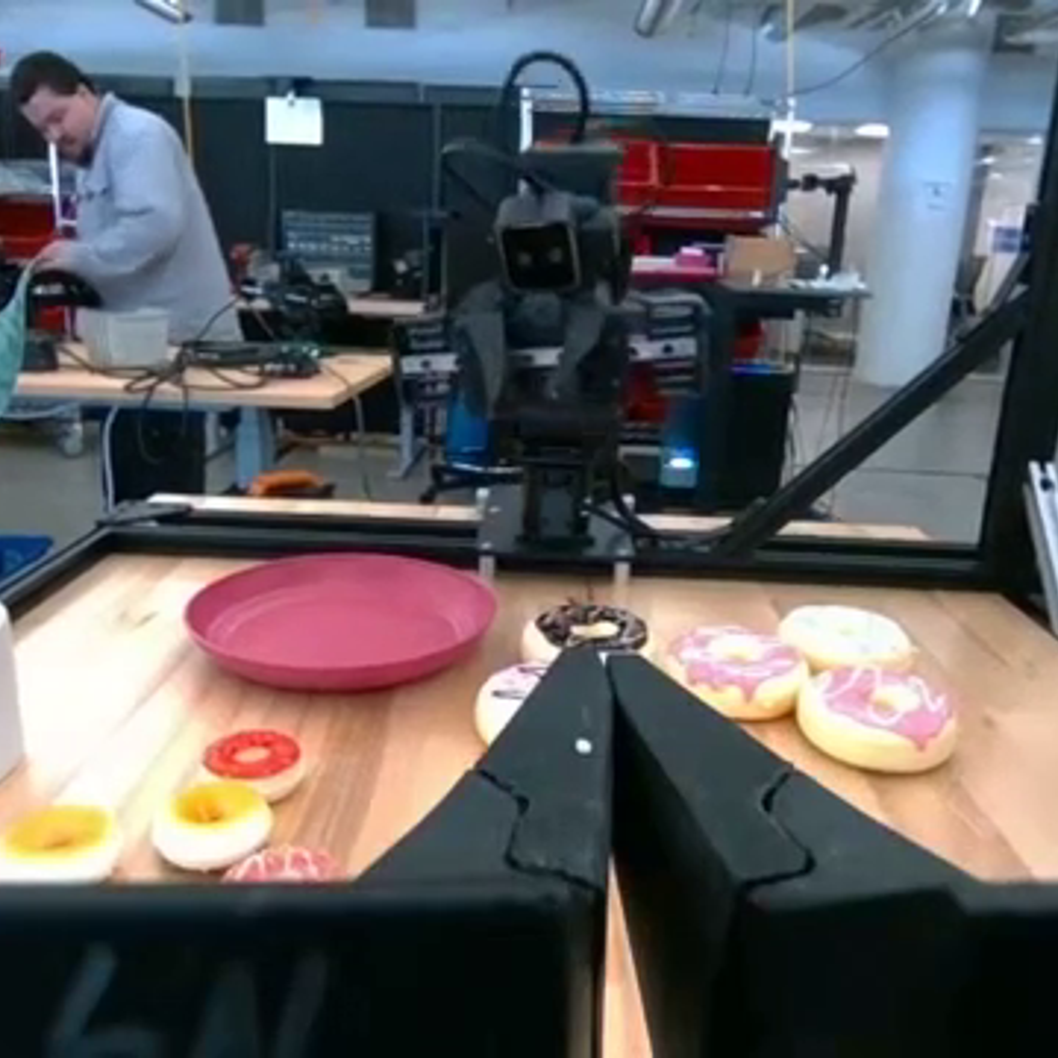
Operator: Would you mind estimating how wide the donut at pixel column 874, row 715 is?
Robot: Approximately 7.6 cm.
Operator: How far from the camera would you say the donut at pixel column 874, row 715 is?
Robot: 49.2 cm from the camera.
